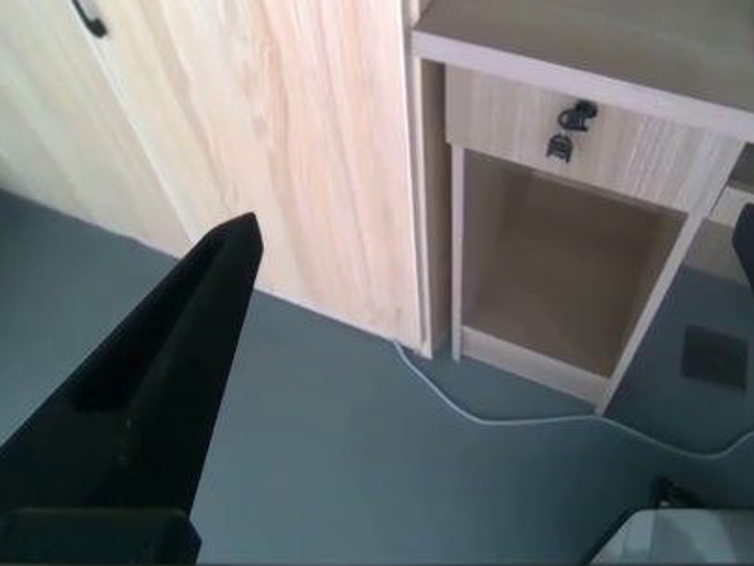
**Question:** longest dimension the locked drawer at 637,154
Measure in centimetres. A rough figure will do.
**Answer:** 29 centimeters

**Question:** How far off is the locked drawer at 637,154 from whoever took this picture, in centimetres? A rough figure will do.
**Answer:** 61 centimeters

